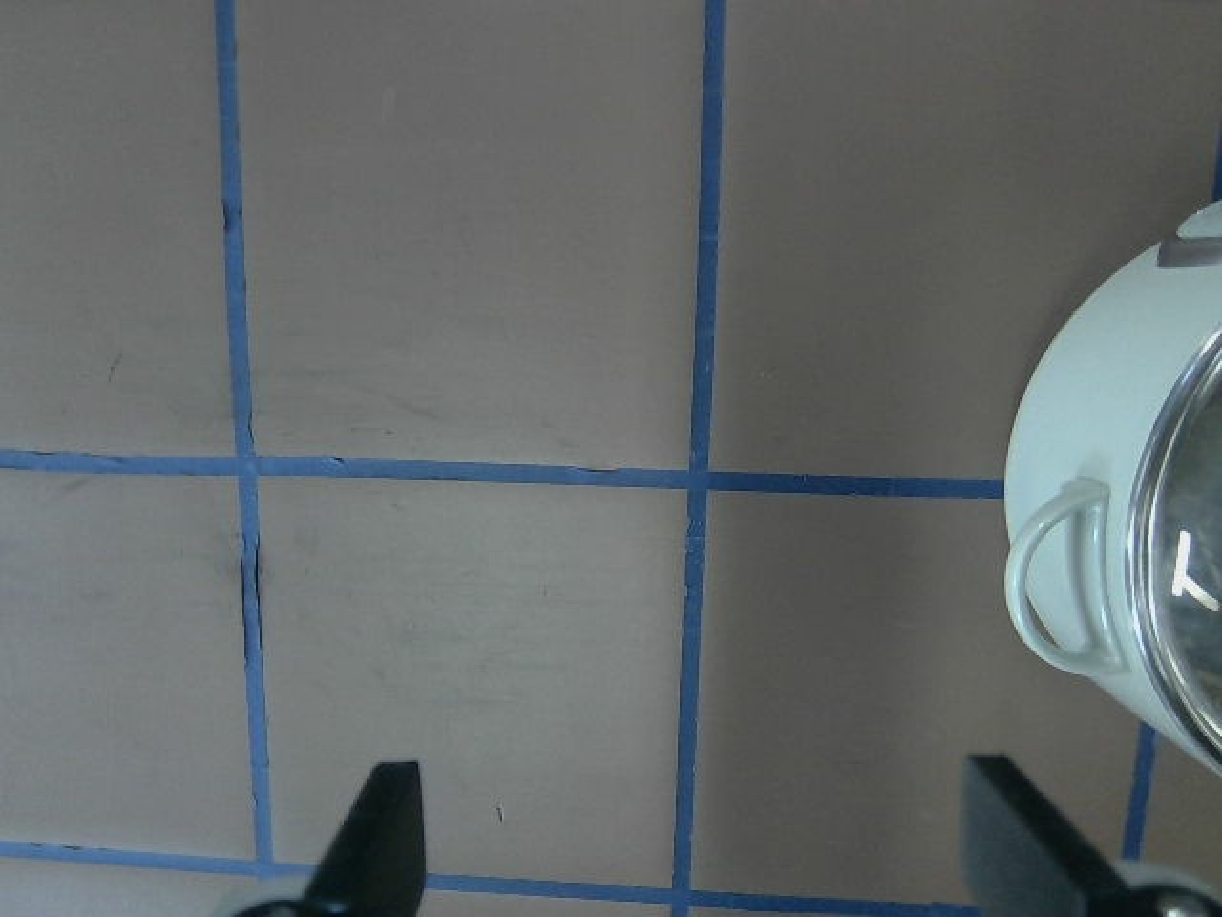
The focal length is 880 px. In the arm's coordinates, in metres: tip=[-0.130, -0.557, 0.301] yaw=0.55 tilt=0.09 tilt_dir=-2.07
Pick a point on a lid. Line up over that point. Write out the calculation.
Lid: at (1177, 497)
Where the gripper would land: (686, 485)
Offset right in the image ≈ 0.181 m
Offset up in the image ≈ 0.017 m
Image right, in the arm's axes = (cos(yaw), sin(yaw)) = (cos(0.55), sin(0.55)) = (0.853, 0.523)
Image up, in the arm's axes = (-sin(yaw), cos(yaw)) = (-0.523, 0.853)
Move = offset right × image right + offset up × image up = 0.181 × (0.853, 0.523) + 0.017 × (-0.523, 0.853) = (0.146, 0.109) m
New position = tip + move = (-0.130, -0.557) + (0.146, 0.109) = (0.016, -0.448) m
Distance to move = √(0.146² + 0.109²) = 0.182 m
Lined up before moving (within 0.02 m)? 0.182 ≥ 0.02, so no
